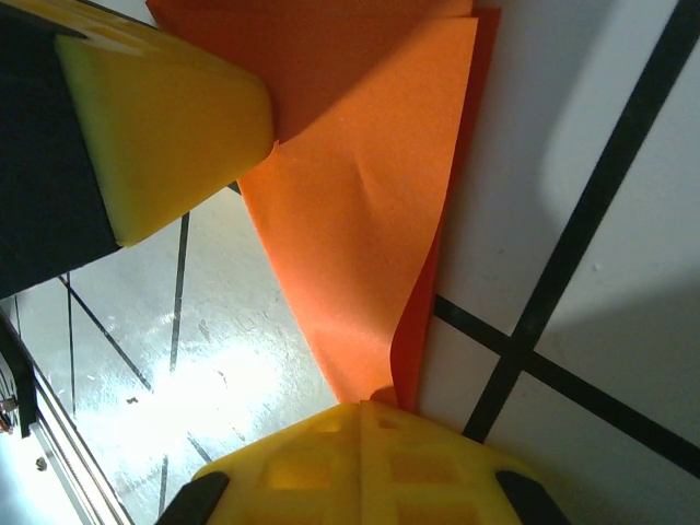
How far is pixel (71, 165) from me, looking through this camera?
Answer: 69 mm
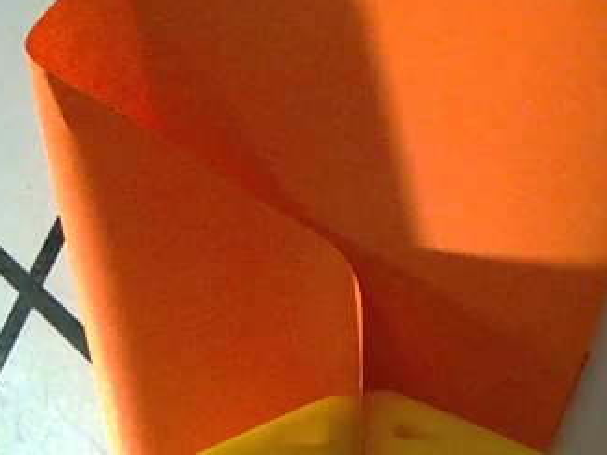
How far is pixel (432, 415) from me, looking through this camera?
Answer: 84 mm
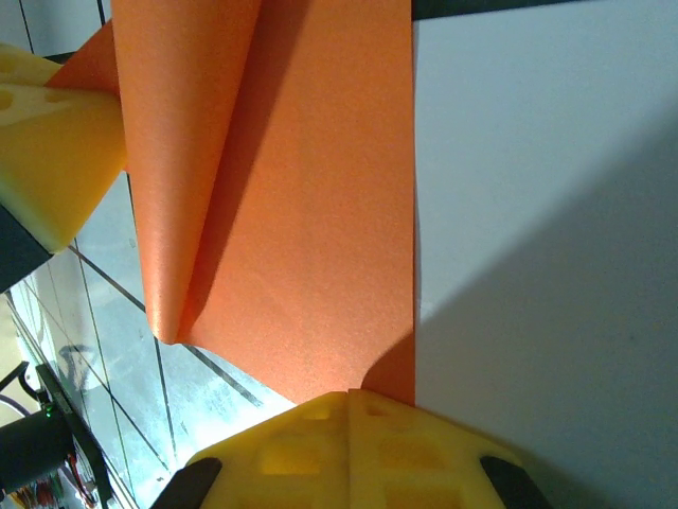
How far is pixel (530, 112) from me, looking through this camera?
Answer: 53 mm
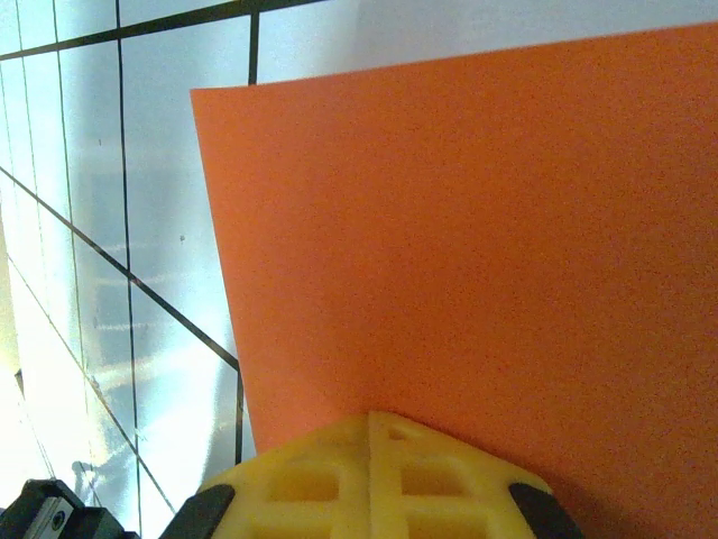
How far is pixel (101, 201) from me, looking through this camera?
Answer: 218 mm
